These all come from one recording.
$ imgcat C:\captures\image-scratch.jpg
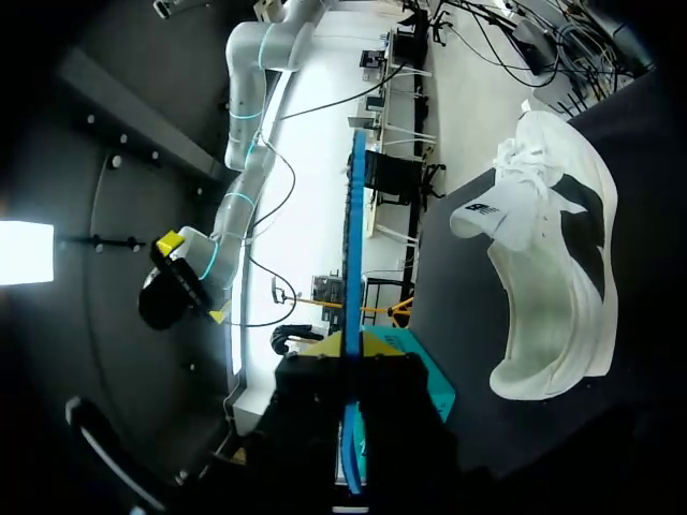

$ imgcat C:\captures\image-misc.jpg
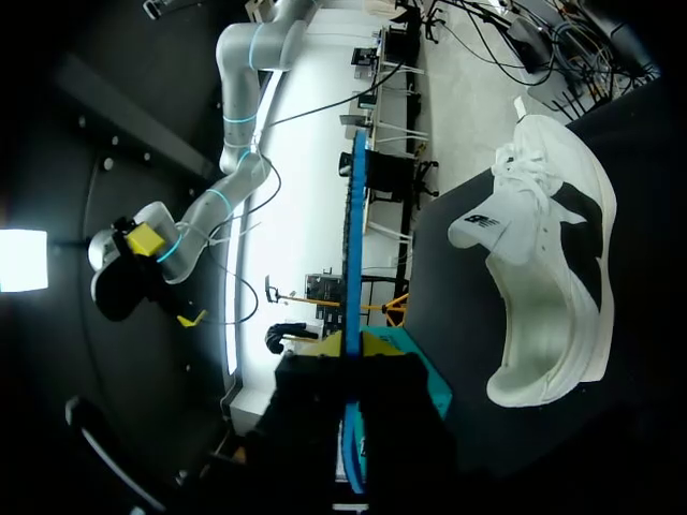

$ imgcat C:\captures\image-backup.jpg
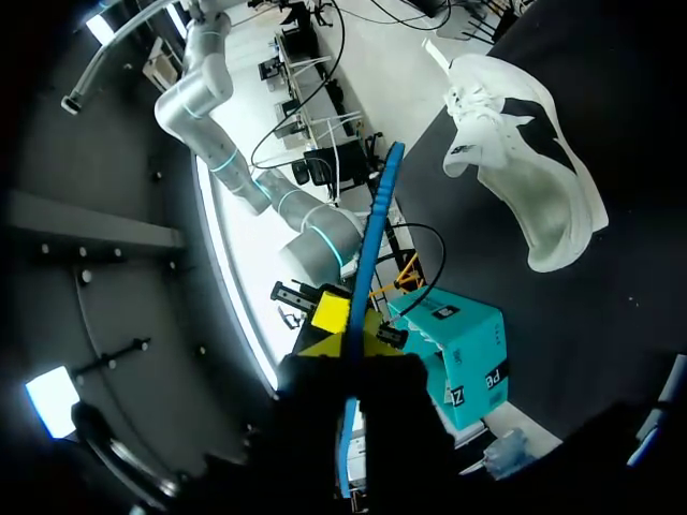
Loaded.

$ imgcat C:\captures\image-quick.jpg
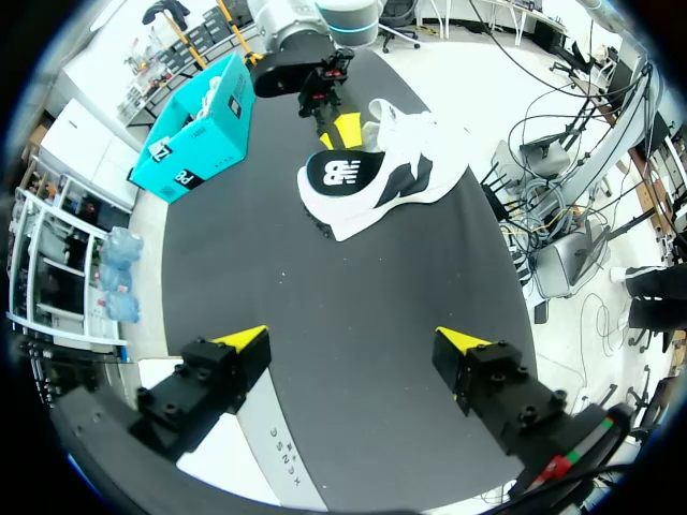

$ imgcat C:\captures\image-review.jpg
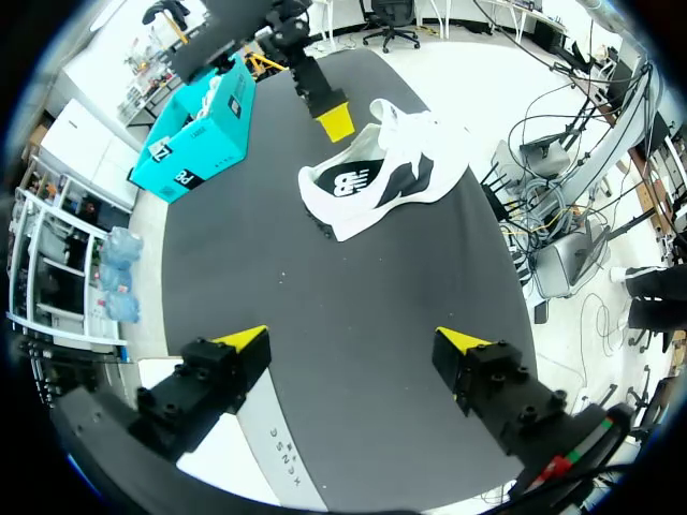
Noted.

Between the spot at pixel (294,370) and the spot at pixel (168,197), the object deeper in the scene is the spot at pixel (168,197).
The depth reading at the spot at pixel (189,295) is 0.38 metres.
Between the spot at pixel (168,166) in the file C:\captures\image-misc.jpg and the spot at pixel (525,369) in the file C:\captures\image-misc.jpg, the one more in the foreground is the spot at pixel (525,369) in the file C:\captures\image-misc.jpg.
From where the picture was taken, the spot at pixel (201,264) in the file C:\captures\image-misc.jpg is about 2.91 metres away.
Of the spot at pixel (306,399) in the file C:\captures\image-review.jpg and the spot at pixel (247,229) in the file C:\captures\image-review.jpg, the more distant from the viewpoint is the spot at pixel (247,229) in the file C:\captures\image-review.jpg.
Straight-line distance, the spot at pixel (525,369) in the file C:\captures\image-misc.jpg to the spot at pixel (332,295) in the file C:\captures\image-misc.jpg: 2.73 metres.
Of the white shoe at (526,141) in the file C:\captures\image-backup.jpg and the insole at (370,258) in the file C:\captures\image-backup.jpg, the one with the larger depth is the white shoe.
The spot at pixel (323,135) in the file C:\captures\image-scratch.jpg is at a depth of 3.18 metres.
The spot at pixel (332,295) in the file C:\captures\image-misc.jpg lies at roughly 2.79 metres from the camera.
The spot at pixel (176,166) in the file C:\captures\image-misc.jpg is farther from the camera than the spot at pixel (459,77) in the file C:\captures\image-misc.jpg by 0.52 metres.
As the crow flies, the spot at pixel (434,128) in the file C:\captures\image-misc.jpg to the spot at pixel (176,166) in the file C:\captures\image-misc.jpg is 3.26 metres.
